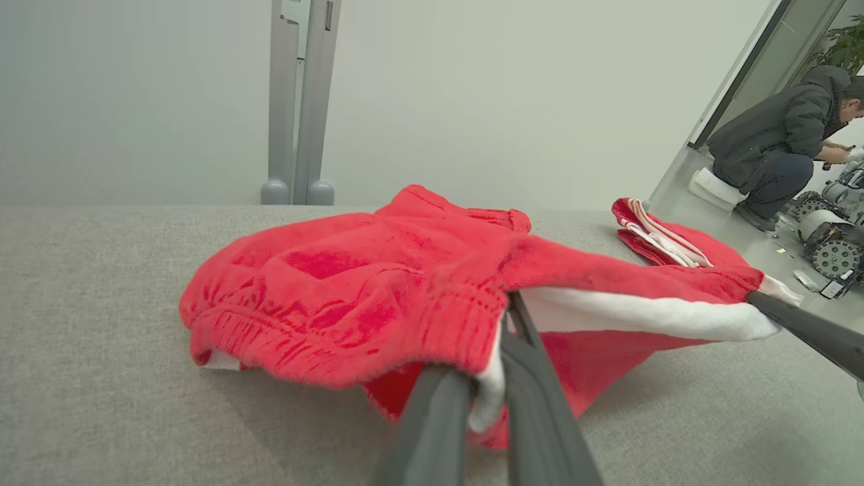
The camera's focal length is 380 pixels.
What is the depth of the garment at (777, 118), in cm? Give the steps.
True size ≈ 35.3 cm
Edges: (766, 99), (800, 154)
Size in the image = √((800 − 766)² + (154 − 99)²) = 65 px
Depth = focal length × true size / size in the image = 380 × 35.3 / 65 = 206.4 cm
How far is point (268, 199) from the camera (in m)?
0.590
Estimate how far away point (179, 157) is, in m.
0.500
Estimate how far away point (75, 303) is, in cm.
18.9
